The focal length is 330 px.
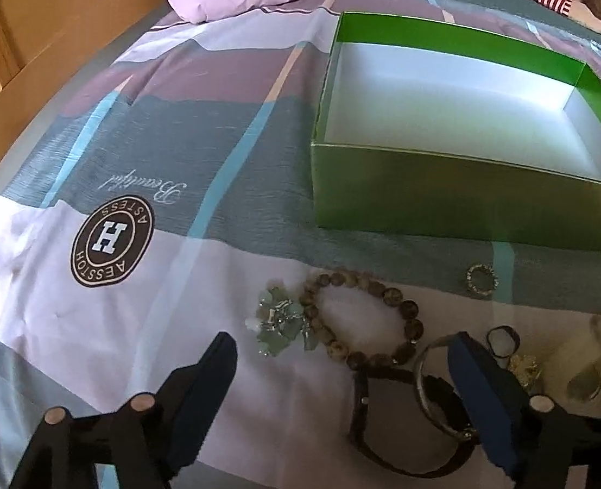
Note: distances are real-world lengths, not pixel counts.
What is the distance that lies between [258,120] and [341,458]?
0.851 ft

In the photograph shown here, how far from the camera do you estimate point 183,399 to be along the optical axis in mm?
75

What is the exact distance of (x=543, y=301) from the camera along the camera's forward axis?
6.64 inches

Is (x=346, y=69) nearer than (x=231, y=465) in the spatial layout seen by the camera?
No

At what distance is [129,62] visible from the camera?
0.393 meters

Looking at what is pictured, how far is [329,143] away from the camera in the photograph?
0.153m

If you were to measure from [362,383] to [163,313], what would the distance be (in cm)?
12.3

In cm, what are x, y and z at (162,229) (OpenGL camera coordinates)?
(-9.8, 1.1, -22.4)

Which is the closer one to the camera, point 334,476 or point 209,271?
point 334,476

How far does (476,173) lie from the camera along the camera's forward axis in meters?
0.149

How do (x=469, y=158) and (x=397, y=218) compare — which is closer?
(x=469, y=158)

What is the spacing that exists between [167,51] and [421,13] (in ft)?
1.281

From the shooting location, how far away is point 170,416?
0.227 feet

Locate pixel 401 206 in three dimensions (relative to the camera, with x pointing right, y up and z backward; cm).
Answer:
(5.7, 2.2, -18.1)

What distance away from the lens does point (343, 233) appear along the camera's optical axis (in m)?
0.207

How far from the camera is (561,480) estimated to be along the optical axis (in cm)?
3.8

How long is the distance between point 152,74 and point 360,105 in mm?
255

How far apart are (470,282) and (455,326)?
1.21 inches

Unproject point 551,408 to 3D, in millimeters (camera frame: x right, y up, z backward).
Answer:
(61, -42, -58)

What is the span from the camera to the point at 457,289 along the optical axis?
181 mm

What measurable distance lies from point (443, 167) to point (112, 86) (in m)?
0.401

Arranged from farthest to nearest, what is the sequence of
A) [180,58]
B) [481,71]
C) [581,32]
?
[581,32], [180,58], [481,71]

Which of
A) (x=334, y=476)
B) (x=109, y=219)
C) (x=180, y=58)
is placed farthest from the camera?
(x=180, y=58)
